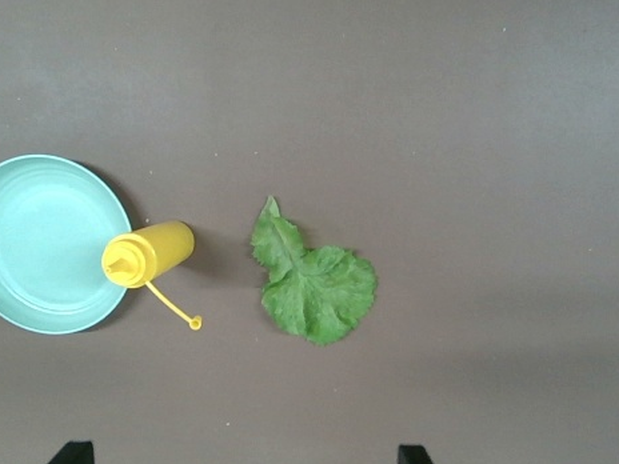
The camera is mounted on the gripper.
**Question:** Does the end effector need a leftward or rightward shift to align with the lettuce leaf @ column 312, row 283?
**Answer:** Right.

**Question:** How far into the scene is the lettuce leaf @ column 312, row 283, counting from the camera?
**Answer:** 56.2 centimetres.

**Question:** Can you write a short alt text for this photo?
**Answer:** A yellow squeeze bottle tipped against a turquoise plate, with a green leaf nearby on a plain grey-brown surface.

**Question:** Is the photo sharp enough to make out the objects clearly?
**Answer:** Yes, the objects are in reasonably clear focus, with soft shadows beside them.

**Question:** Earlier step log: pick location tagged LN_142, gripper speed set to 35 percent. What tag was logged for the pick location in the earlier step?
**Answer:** LN_142

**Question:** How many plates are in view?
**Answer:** There is one plate in view.

